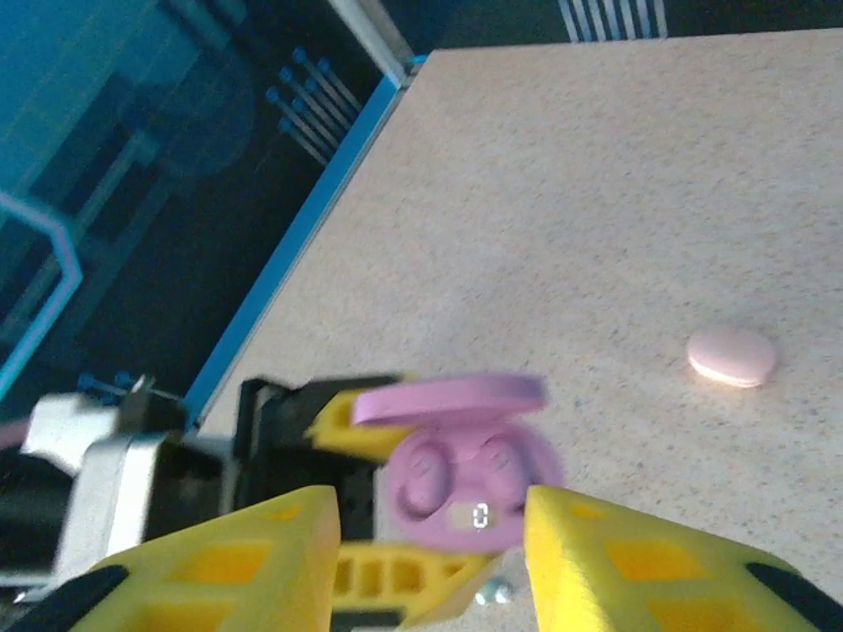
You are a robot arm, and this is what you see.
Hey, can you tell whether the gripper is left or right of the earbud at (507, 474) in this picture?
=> left
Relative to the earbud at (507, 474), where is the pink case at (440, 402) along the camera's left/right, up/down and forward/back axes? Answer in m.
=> 0.021 left; 0.025 up; 0.016 back
